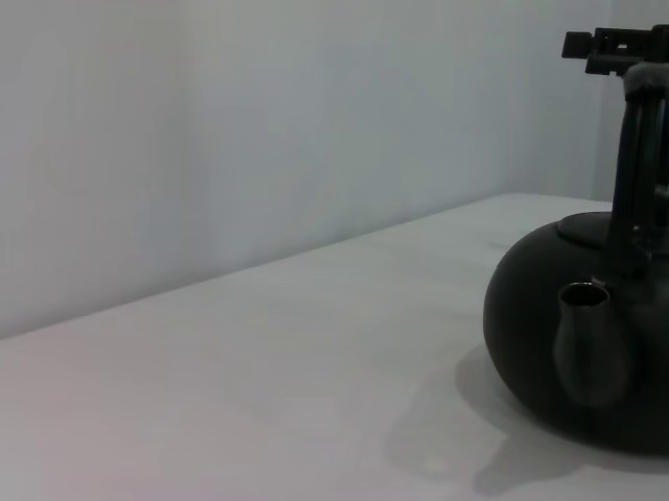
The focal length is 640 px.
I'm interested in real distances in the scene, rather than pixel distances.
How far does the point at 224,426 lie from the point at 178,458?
0.033 metres

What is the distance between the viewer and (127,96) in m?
0.483

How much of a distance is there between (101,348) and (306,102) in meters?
0.295

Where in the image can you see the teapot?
(585, 356)

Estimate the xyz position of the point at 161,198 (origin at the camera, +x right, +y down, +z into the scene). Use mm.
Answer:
(-135, -45, 521)

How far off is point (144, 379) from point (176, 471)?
9.8 centimetres

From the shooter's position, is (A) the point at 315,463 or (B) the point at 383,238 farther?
(B) the point at 383,238

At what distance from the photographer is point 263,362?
0.419 m

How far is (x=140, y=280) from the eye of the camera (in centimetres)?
52.5

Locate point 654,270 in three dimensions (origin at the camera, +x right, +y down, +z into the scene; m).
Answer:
(0.152, 0.008, 0.299)

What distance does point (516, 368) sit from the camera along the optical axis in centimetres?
34.4

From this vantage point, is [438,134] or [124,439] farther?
[438,134]

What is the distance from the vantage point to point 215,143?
54.2 cm

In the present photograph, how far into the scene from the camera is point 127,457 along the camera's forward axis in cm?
32.6

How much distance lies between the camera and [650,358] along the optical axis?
0.299 metres

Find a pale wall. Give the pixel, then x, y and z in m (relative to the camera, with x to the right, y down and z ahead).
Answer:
[262,137], at (-0.058, -0.105, 0.575)

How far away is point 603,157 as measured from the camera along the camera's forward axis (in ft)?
3.426

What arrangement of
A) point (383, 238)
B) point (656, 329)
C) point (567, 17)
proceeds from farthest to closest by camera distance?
point (567, 17), point (383, 238), point (656, 329)

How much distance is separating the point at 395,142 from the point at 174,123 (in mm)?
282
